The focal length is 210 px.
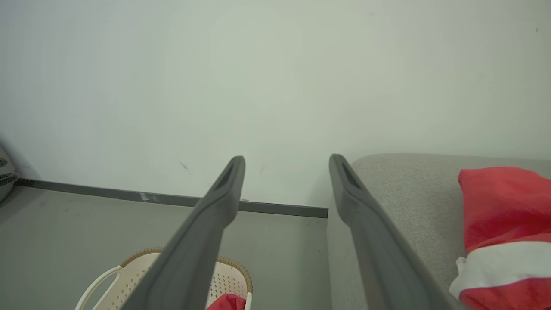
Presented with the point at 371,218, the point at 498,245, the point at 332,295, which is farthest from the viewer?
the point at 332,295

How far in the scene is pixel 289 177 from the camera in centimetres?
65.0

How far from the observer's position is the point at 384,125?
51.9 centimetres

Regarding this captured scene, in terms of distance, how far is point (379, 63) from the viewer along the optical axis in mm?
450

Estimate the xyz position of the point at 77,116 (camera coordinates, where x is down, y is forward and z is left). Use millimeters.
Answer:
(-112, 635, 620)

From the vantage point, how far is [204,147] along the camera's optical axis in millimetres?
633

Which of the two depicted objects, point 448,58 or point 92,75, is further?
point 92,75

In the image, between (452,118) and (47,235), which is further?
(47,235)

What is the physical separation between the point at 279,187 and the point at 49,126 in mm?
801

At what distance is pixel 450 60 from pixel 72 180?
4.122 feet

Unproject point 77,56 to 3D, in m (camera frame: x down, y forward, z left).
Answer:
(-0.256, 0.534, 0.529)

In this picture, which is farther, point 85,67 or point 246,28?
point 85,67

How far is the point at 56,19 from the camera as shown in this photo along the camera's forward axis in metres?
0.488

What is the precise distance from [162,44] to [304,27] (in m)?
0.334

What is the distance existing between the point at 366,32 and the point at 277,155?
0.361 m

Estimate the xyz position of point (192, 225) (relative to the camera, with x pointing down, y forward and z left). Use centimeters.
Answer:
(2.4, 6.9, 2.7)

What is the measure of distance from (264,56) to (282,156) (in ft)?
0.891

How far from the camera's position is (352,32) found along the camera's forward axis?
1.403 feet

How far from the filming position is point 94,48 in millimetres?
517

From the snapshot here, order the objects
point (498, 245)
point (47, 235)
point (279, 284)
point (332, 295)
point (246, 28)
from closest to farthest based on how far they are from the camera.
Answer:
point (498, 245)
point (332, 295)
point (246, 28)
point (279, 284)
point (47, 235)

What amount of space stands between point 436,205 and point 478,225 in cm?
9.1

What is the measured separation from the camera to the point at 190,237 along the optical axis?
6.5 cm

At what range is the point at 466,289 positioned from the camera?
6.50 inches
